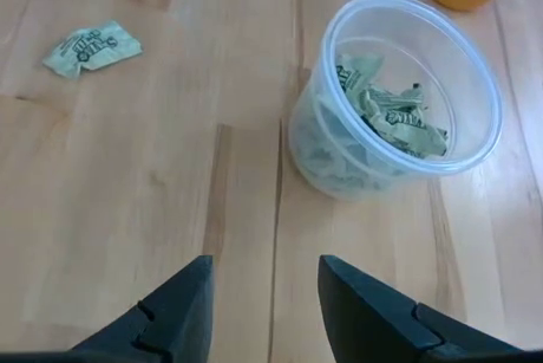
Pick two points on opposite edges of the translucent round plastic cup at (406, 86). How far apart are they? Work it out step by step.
Real size ≈ 11.1 cm
Opposite edges: (291, 116), (487, 66)
Size in pixels = √((487 - 291)² + (116 - 66)²) = 202 px
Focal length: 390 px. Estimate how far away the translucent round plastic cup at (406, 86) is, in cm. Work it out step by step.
Depth = focal length × real size / size in pixels = 390 × 11.1 / 202 = 21.4 cm
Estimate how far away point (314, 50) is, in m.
0.297
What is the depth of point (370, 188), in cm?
22.7
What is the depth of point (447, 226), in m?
0.279
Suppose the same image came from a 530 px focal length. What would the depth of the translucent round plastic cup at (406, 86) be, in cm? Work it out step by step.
Depth = focal length × real size / size in pixels = 530 × 11.1 / 202 = 29.1 cm
